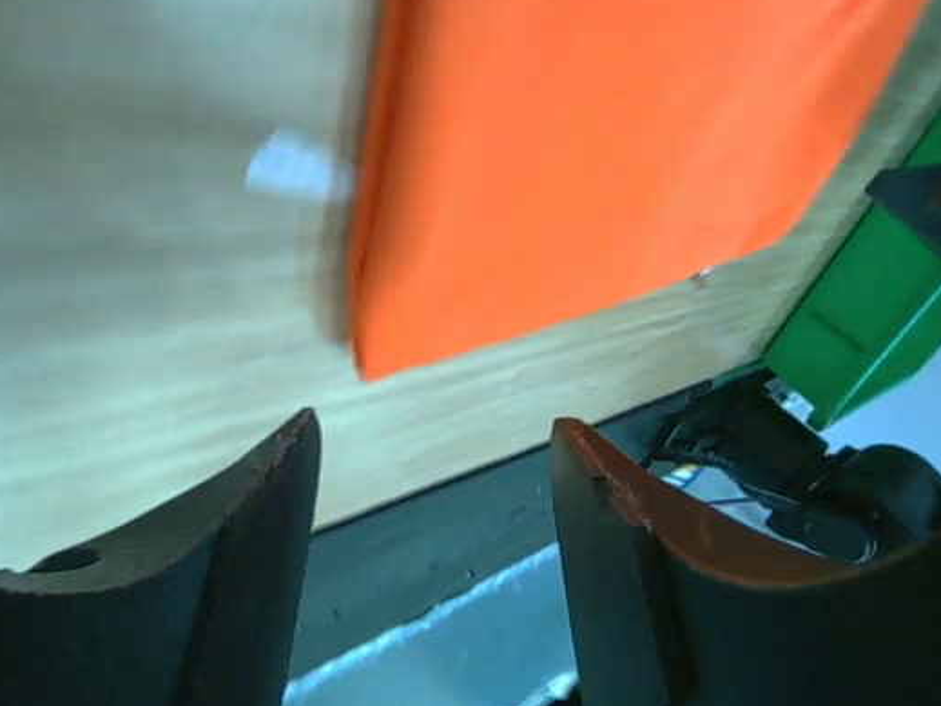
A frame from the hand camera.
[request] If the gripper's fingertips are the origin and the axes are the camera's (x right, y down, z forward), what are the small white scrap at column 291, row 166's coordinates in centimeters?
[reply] (-3.2, -5.6, 0.4)
